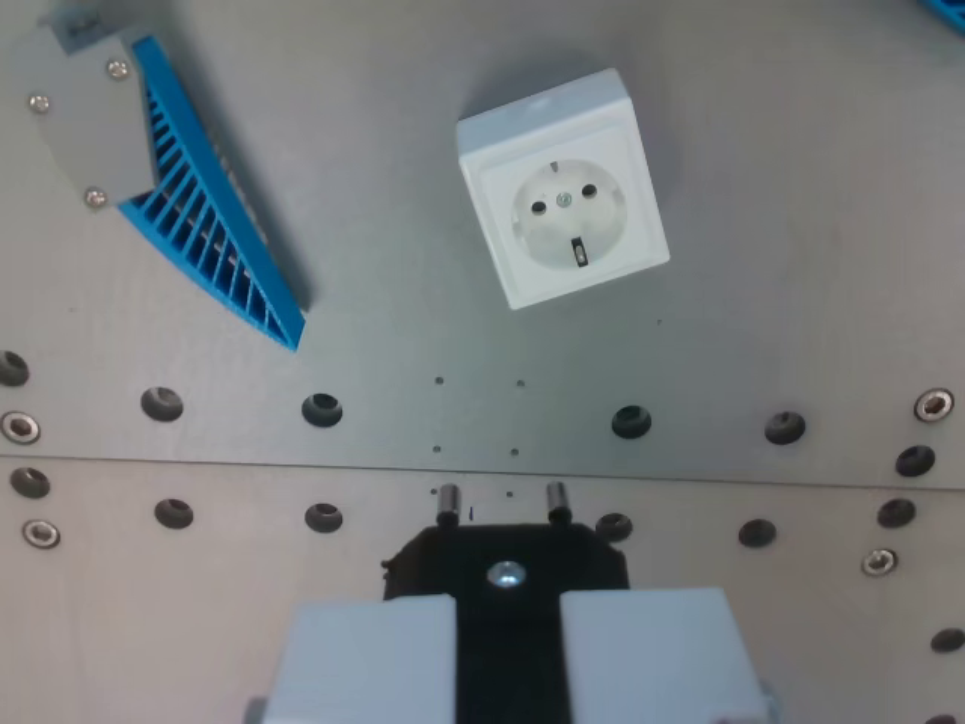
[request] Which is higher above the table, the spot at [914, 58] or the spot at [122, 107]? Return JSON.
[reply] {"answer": "spot at [122, 107]"}
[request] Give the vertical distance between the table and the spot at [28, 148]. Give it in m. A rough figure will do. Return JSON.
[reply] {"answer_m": 0.00}
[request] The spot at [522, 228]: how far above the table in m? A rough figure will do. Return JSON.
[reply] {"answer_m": 0.04}
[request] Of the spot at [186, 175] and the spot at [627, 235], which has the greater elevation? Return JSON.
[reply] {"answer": "spot at [627, 235]"}
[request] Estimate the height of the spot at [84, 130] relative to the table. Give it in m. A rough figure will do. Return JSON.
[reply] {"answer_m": 0.04}
